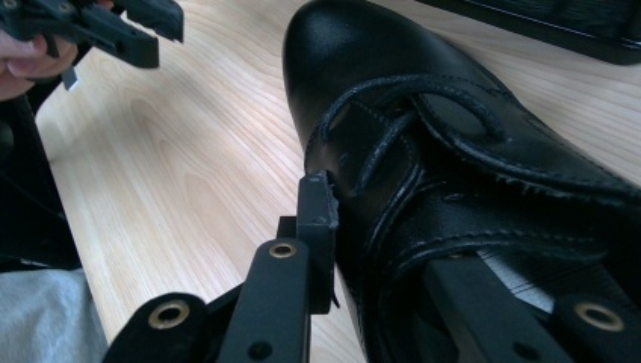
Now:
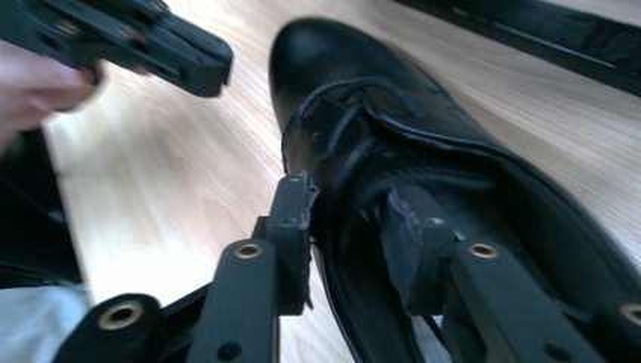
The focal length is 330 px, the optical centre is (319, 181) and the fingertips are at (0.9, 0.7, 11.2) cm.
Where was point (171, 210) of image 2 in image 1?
[154, 188]
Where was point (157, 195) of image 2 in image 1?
[141, 175]
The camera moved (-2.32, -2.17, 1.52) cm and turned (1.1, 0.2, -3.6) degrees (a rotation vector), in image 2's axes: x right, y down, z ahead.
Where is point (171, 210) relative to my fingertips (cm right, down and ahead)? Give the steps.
Match in image 1: (154, 188)
Lens distortion: small
Corrected for the turn = (154, 188) rotated by (-1.1, -0.2, 3.6) degrees = (152, 184)
Parallax in y = 184 - 210 = -26 px
Pixels from centre = 184 - 181 = 3 px
Depth = (focal length * move down - pixels from centre * move ahead) / parallax = (330 * (-2.17) - 3 * 1.52) / (-26) = (-716.1 - 4.56) / (-26) = -720.66 / (-26) = 27.7 cm
Right of the camera = (x - centre x) * depth / focal length = (171 - 319) * 27.7 / 330 = -12.4 cm
Down from the camera = (y - centre y) * depth / focal length = (210 - 181) * 27.7 / 330 = 2.4 cm
From the fingertips = (right, down, depth) - fingertips = (-12.4, 2.4, 27.7) - (0.9, 0.7, 11.2) = (-13.3, 1.7, 16.5) cm
Is that point where the fingertips would close? no
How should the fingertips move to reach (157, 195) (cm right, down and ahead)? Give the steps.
Match in image 1: (141, 175)
Lens distortion: small
Corrected for the turn = (141, 175) rotated by (-1.1, -0.2, 3.6) degrees = (140, 170)
Parallax in y = 170 - 195 = -25 px
Pixels from centre = 170 - 181 = -11 px
Depth = (focal length * move down - pixels from centre * move ahead) / parallax = (330 * (-2.17) - (-11) * 1.52) / (-25) = (-716.1 - (-16.72)) / (-25) = -699.38 / (-25) = 28.0 cm
Right of the camera = (x - centre x) * depth / focal length = (157 - 319) * 28.0 / 330 = -13.7 cm
Down from the camera = (y - centre y) * depth / focal length = (195 - 181) * 28.0 / 330 = 1.2 cm
From the fingertips = (right, down, depth) - fingertips = (-13.7, 1.2, 28.0) - (0.9, 0.7, 11.2) = (-14.6, 0.5, 16.8) cm
Is that point where the fingertips would close? no
